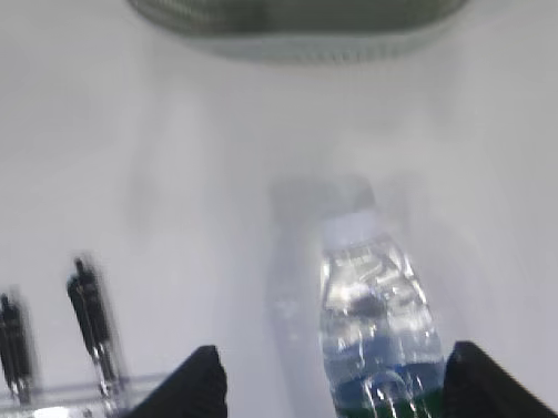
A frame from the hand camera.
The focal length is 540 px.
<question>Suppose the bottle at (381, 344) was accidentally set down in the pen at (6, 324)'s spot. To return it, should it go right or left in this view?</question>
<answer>Right.</answer>
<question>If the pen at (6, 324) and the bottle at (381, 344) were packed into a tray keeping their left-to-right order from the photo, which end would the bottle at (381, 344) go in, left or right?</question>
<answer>Right.</answer>
